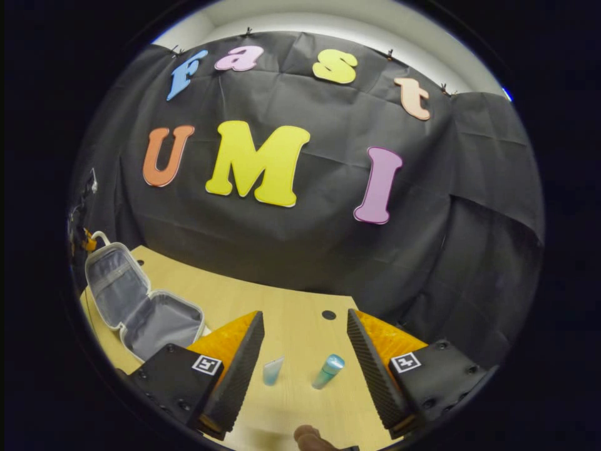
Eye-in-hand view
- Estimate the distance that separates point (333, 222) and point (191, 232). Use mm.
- Around 549 mm.
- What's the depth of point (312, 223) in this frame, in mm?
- Around 707 mm.
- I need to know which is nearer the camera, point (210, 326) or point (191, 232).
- Point (210, 326).
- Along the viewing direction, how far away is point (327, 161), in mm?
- Around 671 mm.
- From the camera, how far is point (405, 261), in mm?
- Around 799 mm.
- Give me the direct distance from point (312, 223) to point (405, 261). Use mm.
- Around 464 mm.
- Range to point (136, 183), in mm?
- Around 713 mm.
